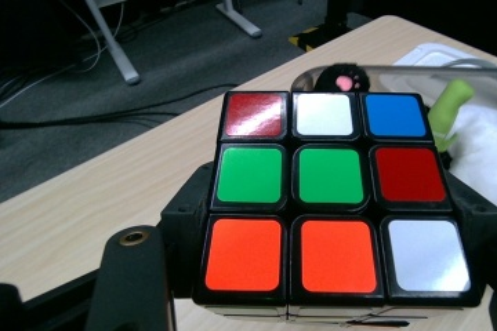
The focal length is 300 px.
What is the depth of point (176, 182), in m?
0.35
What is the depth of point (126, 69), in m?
1.56
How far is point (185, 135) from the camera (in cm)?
40.4
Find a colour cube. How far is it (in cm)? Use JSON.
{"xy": [334, 250], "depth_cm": 6.7}
